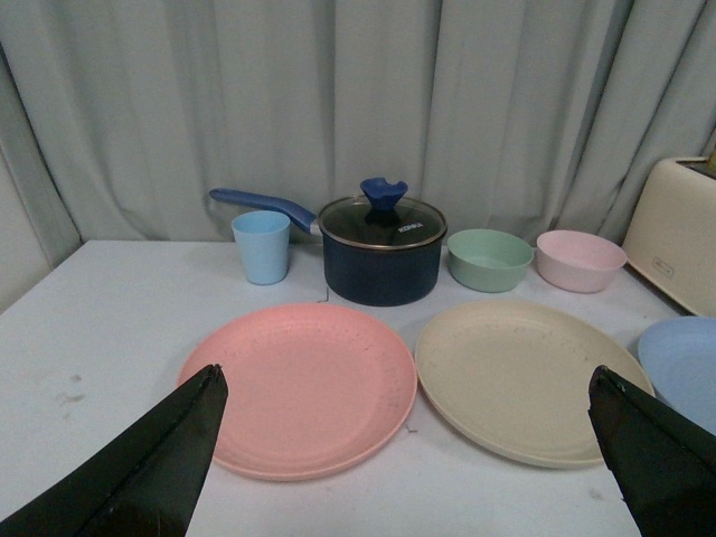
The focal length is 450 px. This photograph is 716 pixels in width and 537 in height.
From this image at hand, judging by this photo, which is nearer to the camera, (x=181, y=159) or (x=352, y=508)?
(x=352, y=508)

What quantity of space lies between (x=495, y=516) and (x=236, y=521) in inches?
7.66

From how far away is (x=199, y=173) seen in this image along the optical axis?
0.628 metres

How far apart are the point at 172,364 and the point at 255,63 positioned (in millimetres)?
368

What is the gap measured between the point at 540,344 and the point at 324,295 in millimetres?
271

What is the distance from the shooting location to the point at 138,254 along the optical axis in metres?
0.677

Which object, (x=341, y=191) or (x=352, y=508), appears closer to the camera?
(x=352, y=508)

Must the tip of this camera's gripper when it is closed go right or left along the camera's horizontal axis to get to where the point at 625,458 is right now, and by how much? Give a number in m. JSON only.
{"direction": "right", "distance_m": 0.044}

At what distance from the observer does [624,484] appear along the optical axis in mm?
88

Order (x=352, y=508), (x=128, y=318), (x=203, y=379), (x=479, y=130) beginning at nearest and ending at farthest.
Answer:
(x=203, y=379) → (x=352, y=508) → (x=128, y=318) → (x=479, y=130)

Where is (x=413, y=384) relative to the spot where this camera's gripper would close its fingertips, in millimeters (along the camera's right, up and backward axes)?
(43, -81, -316)

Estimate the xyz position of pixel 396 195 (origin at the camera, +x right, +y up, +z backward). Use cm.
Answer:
(4.8, 9.8, -55.0)

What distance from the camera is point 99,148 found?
60.5cm

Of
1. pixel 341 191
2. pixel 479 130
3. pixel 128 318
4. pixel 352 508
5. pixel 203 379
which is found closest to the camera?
pixel 203 379

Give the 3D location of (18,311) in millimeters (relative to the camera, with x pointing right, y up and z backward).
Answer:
(-420, -45, -547)

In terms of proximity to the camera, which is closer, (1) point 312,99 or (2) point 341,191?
(1) point 312,99

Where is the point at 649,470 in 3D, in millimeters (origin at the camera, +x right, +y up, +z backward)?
(54, -36, -81)

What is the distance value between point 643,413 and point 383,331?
1.345 ft

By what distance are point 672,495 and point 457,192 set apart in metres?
0.608

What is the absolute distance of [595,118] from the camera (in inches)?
23.83

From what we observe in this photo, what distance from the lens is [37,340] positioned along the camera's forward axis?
1.650 ft

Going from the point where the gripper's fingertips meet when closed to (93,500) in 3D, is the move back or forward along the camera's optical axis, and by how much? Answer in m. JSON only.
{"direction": "back", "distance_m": 0.039}

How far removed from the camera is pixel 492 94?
56.9cm

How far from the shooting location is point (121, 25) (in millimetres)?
514

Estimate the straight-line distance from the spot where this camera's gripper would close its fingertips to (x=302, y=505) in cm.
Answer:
29.2

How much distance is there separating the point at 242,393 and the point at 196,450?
0.368 metres

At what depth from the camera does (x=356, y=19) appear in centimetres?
51.3
